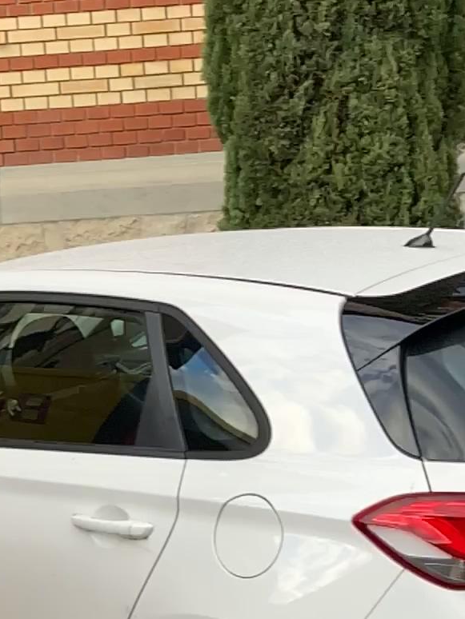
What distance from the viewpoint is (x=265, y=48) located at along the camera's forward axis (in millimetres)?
4978

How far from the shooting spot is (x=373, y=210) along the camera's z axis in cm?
500

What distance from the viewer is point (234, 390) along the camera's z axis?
9.11 ft

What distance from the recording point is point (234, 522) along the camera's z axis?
265 centimetres

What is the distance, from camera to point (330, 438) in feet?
8.51

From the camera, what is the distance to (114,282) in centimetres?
308

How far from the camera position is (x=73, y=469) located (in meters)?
2.97

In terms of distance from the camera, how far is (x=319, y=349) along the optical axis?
269 centimetres
